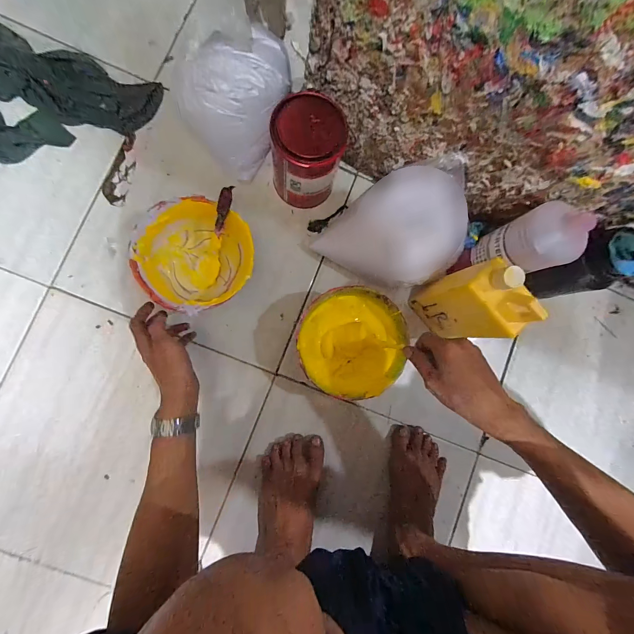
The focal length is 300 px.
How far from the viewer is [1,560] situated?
47.3 cm

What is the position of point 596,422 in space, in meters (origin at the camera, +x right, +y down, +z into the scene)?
(0.536, 0.202, 0.577)

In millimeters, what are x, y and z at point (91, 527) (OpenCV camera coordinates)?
(-365, 341, 488)

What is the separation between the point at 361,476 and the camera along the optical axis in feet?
1.729

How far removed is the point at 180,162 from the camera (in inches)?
21.01

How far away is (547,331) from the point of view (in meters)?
0.572

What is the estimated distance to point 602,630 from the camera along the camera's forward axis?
0.192 metres

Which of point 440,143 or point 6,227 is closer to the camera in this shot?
point 440,143

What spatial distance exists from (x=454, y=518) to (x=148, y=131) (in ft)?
2.889

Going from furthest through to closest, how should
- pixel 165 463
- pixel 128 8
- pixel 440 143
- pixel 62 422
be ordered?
pixel 128 8 > pixel 62 422 > pixel 440 143 > pixel 165 463

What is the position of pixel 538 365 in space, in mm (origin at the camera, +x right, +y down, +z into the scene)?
(423, 93, 574)

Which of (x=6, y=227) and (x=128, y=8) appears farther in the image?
(x=128, y=8)

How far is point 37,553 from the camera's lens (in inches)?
18.87

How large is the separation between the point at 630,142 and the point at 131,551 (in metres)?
0.678

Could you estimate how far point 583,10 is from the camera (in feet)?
0.748

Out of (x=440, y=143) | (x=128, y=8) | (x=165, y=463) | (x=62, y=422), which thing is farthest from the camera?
(x=128, y=8)

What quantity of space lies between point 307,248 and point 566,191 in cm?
38.0

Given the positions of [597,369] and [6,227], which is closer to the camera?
[6,227]

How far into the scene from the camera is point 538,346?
0.573 meters

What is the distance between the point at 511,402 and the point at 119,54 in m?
0.865

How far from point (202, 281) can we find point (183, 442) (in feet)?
0.851

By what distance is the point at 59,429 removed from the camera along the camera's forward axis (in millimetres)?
491

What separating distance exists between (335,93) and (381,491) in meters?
0.631
